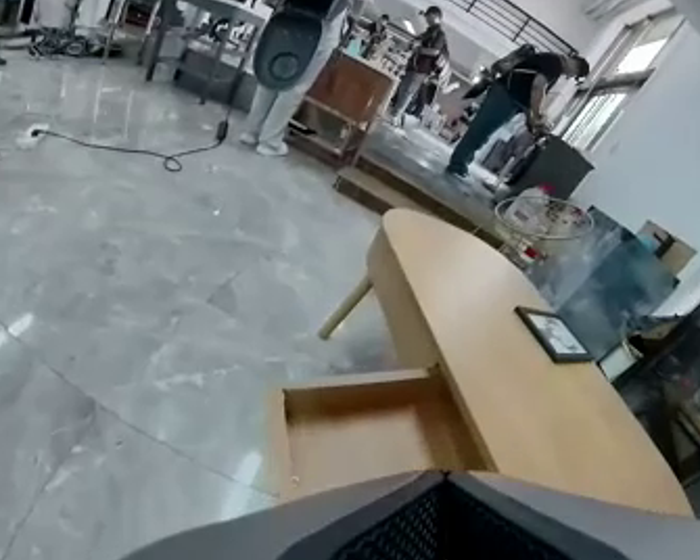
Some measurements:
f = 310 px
So how far away from us is pixel [352, 70] in this picture? (in millimetres)
Around 1956 mm.
Can you tell how far the drawer at [354, 433] is from the camera? (in millimetres)
405 mm or so.
